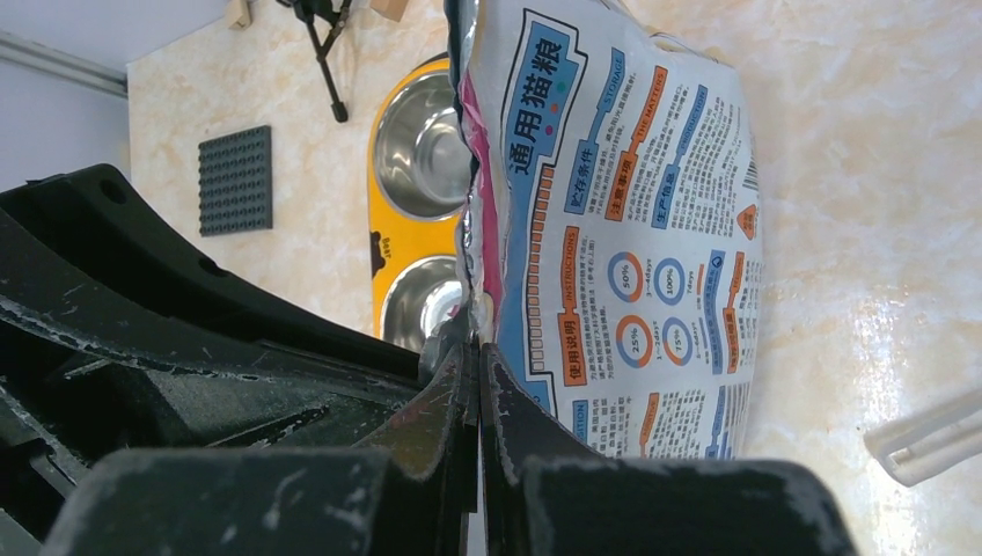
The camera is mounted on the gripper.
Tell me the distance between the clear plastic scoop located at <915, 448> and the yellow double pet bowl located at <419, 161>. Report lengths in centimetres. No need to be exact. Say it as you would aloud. Forty-six centimetres
